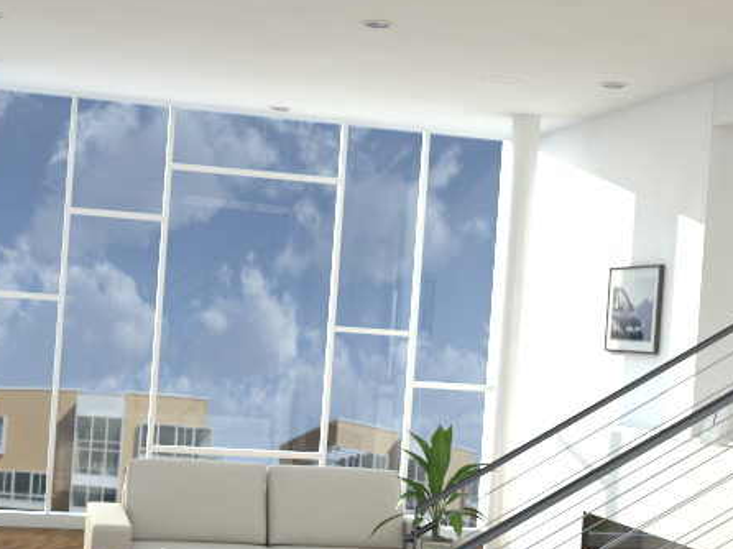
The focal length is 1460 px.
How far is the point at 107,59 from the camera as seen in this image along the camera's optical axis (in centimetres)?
692

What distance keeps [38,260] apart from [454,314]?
2444 millimetres

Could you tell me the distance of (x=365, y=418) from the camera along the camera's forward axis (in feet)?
28.0

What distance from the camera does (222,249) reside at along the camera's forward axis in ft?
27.4

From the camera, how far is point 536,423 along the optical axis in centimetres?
814

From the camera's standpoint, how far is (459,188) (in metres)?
8.72

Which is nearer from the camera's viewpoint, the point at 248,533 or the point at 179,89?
the point at 248,533

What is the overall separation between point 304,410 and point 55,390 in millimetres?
1435

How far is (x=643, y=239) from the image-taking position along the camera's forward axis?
6987 millimetres

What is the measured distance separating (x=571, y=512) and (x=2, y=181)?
3627 millimetres

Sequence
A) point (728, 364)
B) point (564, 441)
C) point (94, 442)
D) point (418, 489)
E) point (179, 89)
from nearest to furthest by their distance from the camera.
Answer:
1. point (418, 489)
2. point (728, 364)
3. point (564, 441)
4. point (179, 89)
5. point (94, 442)

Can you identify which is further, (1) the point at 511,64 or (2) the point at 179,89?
(2) the point at 179,89

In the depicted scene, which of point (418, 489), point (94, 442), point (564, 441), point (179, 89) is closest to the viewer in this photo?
point (418, 489)

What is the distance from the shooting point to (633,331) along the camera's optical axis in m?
6.96

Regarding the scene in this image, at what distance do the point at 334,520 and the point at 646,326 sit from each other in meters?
1.71

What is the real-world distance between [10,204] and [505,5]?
3769 mm

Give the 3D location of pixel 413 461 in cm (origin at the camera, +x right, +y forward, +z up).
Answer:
(28, 860, -111)

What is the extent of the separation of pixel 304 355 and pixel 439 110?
66.0 inches

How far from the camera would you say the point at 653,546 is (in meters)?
5.96

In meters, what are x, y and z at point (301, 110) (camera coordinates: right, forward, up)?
(-0.36, 8.11, 0.90)

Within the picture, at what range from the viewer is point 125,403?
820cm

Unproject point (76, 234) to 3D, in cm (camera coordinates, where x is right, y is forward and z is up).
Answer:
(-163, 816, 22)
